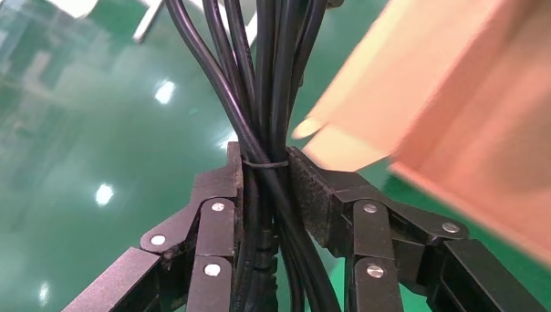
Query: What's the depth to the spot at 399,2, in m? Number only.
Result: 0.498
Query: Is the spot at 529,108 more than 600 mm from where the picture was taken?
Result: No.
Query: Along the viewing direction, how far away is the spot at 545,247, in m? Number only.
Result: 0.327
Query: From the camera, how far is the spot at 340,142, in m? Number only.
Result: 0.439
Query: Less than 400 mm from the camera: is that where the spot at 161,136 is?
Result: No.
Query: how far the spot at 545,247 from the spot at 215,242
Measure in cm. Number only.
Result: 32.3
